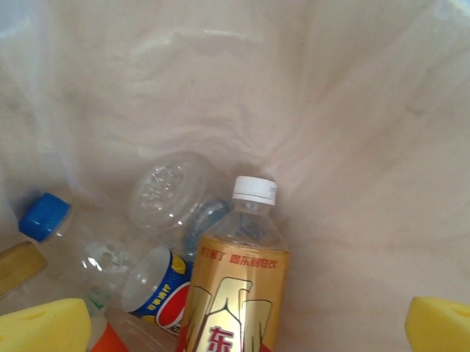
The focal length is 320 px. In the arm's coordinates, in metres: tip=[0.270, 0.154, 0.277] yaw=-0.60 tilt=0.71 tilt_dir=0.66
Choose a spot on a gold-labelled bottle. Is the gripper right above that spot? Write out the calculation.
Gold-labelled bottle: pixel (233, 306)
Going straight down, the gripper lands at: (202, 288)
Error right in the image ≈ 0.018 m
Error up in the image ≈ -0.011 m
Image right, in the arm's axes = (cos(yaw), sin(yaw)) = (cos(-0.60), sin(-0.60)) = (0.825, -0.565)
Image up, in the arm's axes = (-sin(yaw), cos(yaw)) = (0.565, 0.825)
Move = error right × image right + error up × image up = 0.018 × (0.825, -0.565) + (-0.011) × (0.565, 0.825) = (0.009, -0.019) m
New position = tip + move = (0.270, 0.154) + (0.009, -0.019) = (0.279, 0.135) m
Length of the move = √(0.009² + (-0.019)²) = 0.021 m
Lined up (within 0.02 m)? 0.021 ≥ 0.02, so no
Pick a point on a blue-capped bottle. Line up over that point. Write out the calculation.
Blue-capped bottle: pixel (44, 215)
Going straight down, the gripper lands at: (202, 288)
Error right in the image ≈ -0.099 m
Error up in the image ≈ 0.046 m
Image right, in the arm's axes = (cos(yaw), sin(yaw)) = (cos(-0.60), sin(-0.60)) = (0.825, -0.565)
Image up, in the arm's axes = (-sin(yaw), cos(yaw)) = (0.565, 0.825)
Move = error right × image right + error up × image up = -0.099 × (0.825, -0.565) + 0.046 × (0.565, 0.825) = (-0.056, 0.094) m
New position = tip + move = (0.270, 0.154) + (-0.056, 0.094) = (0.214, 0.248) m
Length of the move = √((-0.056)² + 0.094²) = 0.109 m
Lined up before the move (within 0.02 m)? 0.109 ≥ 0.02, so no
